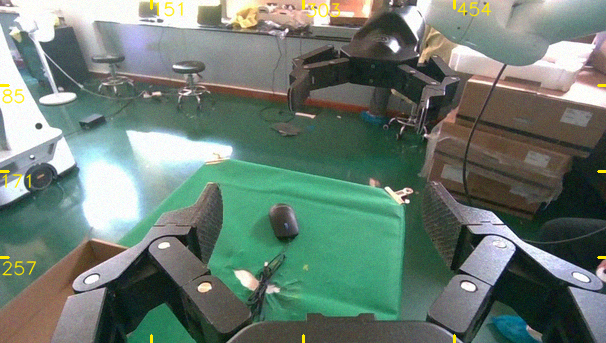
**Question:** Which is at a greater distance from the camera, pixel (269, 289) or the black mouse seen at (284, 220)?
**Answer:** The black mouse seen at (284, 220), by depth.

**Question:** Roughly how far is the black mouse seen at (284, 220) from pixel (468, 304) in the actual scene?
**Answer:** Approximately 0.657 metres.

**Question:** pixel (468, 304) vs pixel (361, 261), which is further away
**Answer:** Looks like pixel (361, 261).

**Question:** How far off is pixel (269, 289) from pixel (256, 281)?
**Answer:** It's about 0.033 metres.

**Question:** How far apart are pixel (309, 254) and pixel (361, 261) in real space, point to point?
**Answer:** Roughly 0.113 metres.

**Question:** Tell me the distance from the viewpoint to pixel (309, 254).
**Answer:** Roughly 0.683 metres.

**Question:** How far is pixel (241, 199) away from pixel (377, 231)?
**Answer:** My estimate is 0.362 metres.

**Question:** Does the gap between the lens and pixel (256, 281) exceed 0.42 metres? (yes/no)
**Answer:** yes

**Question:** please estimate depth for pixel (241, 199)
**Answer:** It's roughly 0.830 metres from the lens.

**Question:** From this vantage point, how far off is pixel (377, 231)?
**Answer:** About 0.757 metres from the camera.

